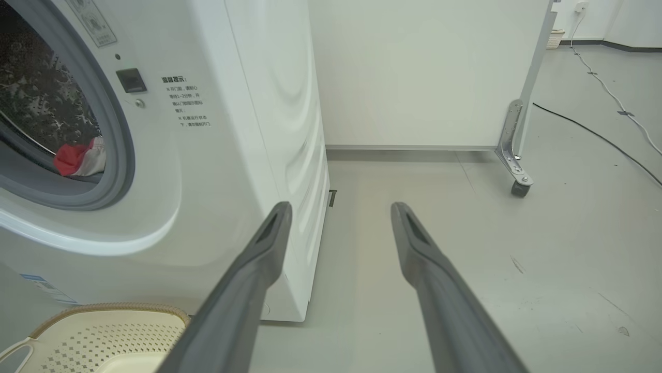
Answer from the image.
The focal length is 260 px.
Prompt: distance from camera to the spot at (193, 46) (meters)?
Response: 0.193

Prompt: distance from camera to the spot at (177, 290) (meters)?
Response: 0.429

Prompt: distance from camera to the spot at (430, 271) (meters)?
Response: 0.075

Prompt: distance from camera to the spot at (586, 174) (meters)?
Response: 0.779

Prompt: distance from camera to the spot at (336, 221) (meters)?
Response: 0.712

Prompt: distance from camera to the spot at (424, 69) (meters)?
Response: 0.710

